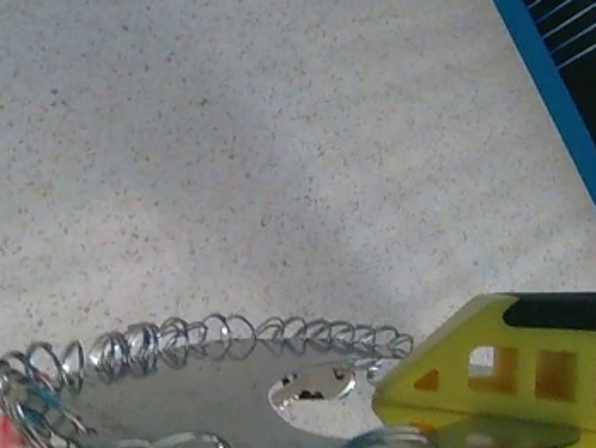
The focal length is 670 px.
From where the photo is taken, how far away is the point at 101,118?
1.400ft

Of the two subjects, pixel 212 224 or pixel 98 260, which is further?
pixel 212 224

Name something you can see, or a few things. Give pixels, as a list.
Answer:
- flat plate (192,402)

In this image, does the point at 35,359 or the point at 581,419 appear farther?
the point at 35,359

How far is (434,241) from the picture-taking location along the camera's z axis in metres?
0.56

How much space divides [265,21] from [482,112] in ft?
0.78

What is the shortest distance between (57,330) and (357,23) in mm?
383

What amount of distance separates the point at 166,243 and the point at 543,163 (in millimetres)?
424

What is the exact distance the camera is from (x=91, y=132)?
1.375 feet

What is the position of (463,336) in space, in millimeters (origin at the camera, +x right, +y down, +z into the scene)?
(35, 24, 148)

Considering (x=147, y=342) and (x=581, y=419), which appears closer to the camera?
(x=581, y=419)

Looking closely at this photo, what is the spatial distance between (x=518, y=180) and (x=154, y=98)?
366 mm

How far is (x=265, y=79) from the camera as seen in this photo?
520mm

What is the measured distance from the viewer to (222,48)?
1.660 feet

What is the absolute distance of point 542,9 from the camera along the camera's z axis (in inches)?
30.32

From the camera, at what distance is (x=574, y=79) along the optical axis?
766mm

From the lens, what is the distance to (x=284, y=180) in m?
0.50

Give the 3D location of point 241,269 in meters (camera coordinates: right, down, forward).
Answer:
(-0.039, 0.031, 0.449)
